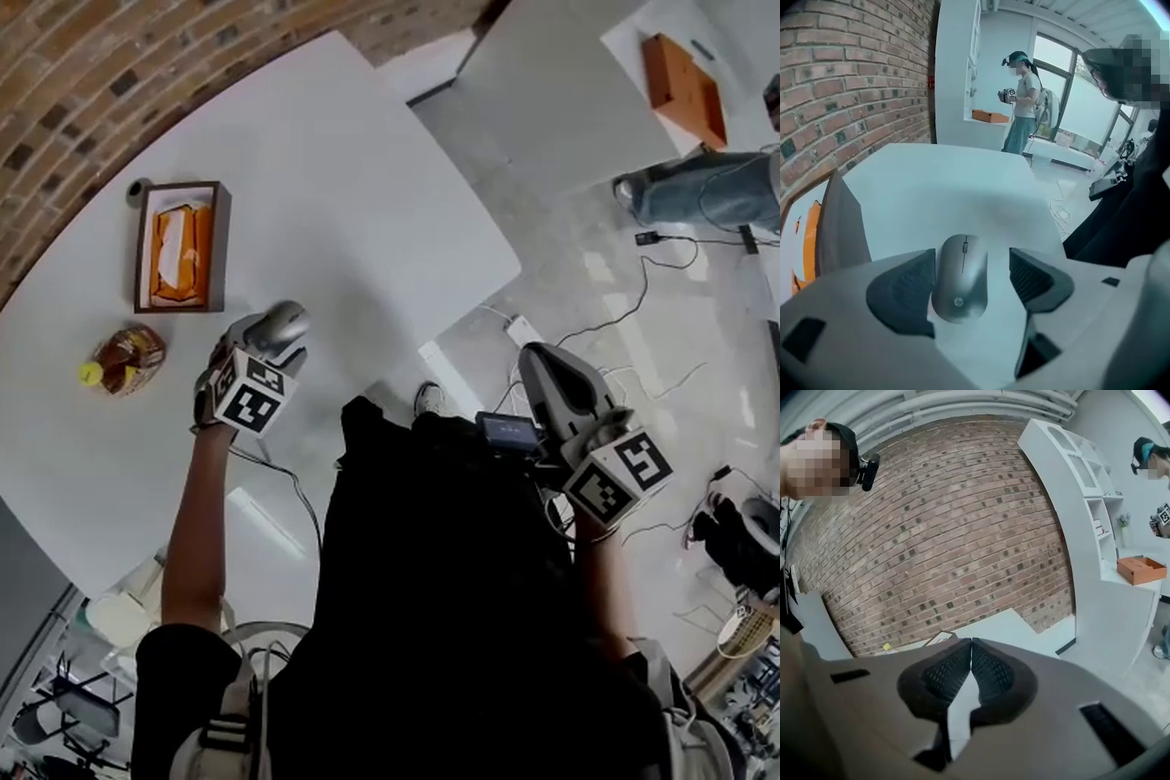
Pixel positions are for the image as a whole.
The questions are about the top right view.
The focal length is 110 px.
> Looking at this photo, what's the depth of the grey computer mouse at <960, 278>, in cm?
About 10.9cm.
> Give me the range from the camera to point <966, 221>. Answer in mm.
Roughly 195mm.
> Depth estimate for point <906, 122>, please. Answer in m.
Around 0.587m.
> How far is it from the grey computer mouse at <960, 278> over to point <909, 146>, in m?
Best guess: 0.501m.
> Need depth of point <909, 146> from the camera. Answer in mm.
That's 420mm.
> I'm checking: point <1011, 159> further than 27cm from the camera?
yes
